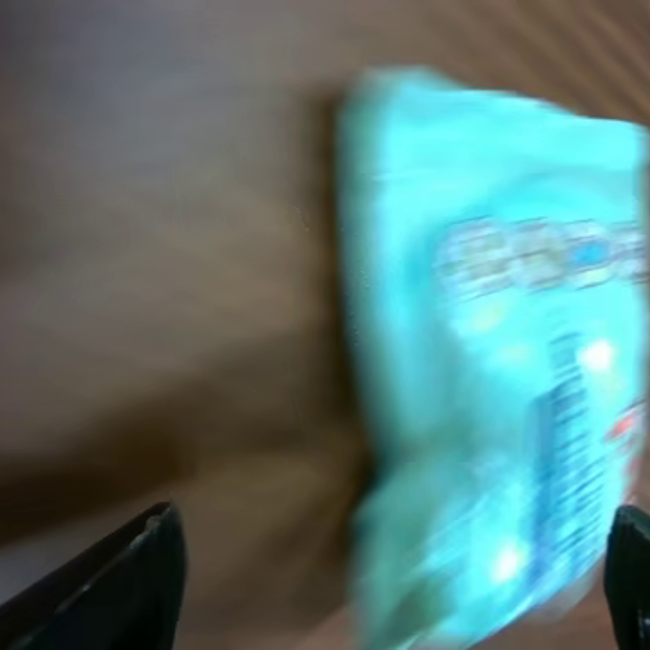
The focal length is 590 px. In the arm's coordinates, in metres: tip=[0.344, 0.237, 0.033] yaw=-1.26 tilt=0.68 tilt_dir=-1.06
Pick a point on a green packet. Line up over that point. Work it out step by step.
Green packet: pixel (495, 183)
Where the gripper would land: (284, 445)
Gap right in the image ≈ 0.049 m
Gap up in the image ≈ 0.052 m
Image right, in the arm's axes = (cos(yaw), sin(yaw)) = (cos(-1.26), sin(-1.26)) = (0.306, -0.952)
Image up, in the arm's axes = (-sin(yaw), cos(yaw)) = (0.952, 0.306)
Move = gap right * image right + gap up * image up = 0.049 * (0.306, -0.952) + 0.052 * (0.952, 0.306) = (0.064, -0.031) m
Goal = tip + move = (0.344, 0.237) + (0.064, -0.031) = (0.408, 0.206) m
Length of the move = sqrt(0.064^2 + (-0.031)^2) = 0.071 m
Lined up to begin with (within 0.02 m)? 0.071 >= 0.02, so no
